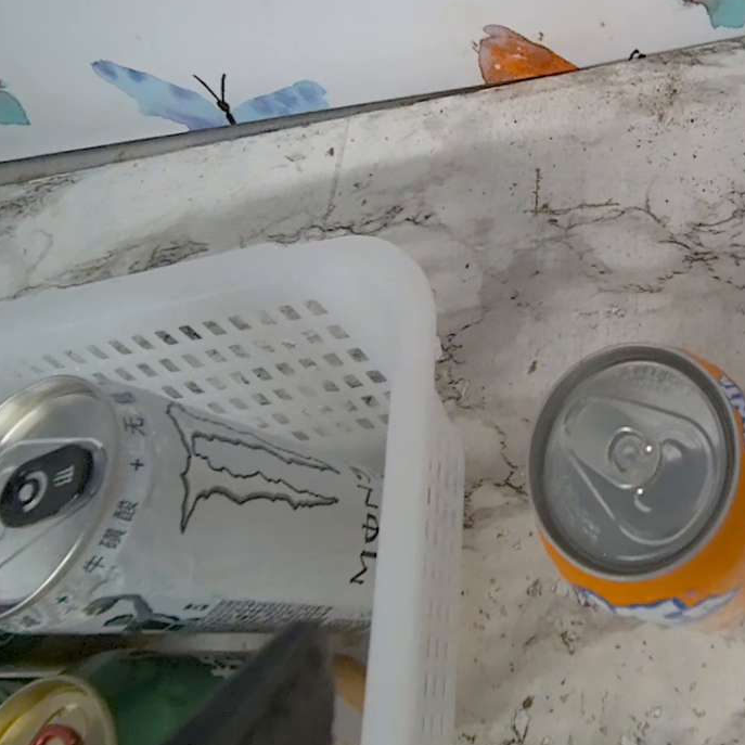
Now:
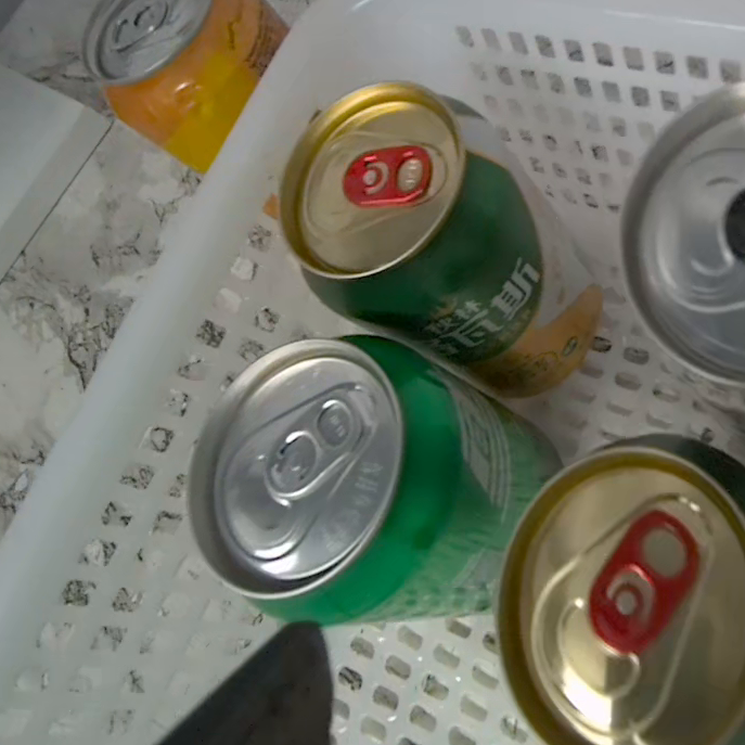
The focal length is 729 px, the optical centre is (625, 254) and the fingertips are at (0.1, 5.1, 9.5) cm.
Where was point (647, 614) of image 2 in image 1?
out of view
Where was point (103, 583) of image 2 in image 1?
out of view
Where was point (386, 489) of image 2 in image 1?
out of view
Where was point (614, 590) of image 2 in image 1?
out of view
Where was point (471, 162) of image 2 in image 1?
out of view
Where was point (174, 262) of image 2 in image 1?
out of view
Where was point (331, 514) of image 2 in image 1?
out of view
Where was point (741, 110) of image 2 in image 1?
[22, 413]
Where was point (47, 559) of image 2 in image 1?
out of view
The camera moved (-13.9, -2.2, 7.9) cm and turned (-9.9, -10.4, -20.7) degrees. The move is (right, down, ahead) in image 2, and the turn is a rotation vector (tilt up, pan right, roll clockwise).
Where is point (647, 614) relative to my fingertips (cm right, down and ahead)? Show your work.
In image 1: out of view, so can't triangulate
Depth ≈ 13.5 cm
Right of the camera ≈ 0.4 cm
Down from the camera ≈ 6.2 cm
From the fingertips = (right, down, depth) − fingertips = (0.4, 6.2, 13.5) − (0.1, 5.1, 9.5) = (0.3, 1.1, 4.0) cm
Is that point where the fingertips would close? no
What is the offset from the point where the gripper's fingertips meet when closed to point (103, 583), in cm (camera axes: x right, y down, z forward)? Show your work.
In image 1: out of view, so can't triangulate
Depth ≈ 19.7 cm
Right of the camera ≈ -14.2 cm
Down from the camera ≈ 8.3 cm
From the fingertips = (right, down, depth) − fingertips = (-14.2, 8.3, 19.7) − (0.1, 5.1, 9.5) = (-14.3, 3.2, 10.2) cm
Is that point where the fingertips would close? no
